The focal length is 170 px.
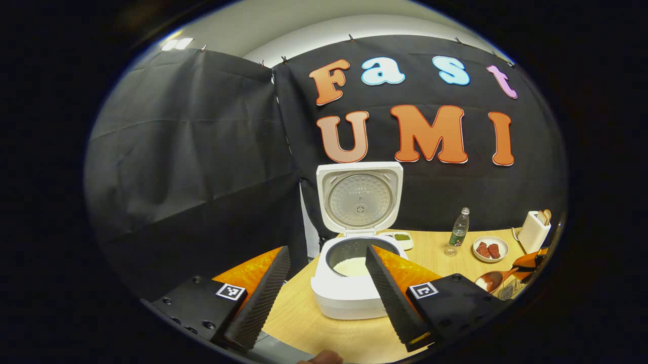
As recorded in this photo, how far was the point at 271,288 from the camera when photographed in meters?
0.089

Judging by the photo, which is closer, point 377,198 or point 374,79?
point 377,198

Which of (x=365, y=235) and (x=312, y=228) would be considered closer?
(x=365, y=235)

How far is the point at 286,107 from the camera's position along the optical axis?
3.376 ft

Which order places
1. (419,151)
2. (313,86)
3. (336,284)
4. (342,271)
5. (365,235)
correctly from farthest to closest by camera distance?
(313,86)
(419,151)
(365,235)
(342,271)
(336,284)

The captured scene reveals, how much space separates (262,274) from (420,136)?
0.779 meters

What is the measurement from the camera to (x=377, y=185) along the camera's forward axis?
1.423 ft

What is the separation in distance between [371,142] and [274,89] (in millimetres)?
920

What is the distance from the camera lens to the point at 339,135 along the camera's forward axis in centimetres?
87.9

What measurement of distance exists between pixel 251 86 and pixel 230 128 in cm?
45.7

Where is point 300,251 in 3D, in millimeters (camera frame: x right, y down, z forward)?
(-193, 618, 1213)

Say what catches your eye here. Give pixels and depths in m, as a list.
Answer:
- rice cooker (354,283): 0.267 m

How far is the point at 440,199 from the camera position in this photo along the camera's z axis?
634mm

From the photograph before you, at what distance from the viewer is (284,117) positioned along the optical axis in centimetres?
104.9

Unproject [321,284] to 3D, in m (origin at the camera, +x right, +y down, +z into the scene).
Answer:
(-0.005, 0.234, 0.276)

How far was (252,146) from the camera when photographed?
80.0 cm

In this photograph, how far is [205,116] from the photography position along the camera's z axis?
1.785ft

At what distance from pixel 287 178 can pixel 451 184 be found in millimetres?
941
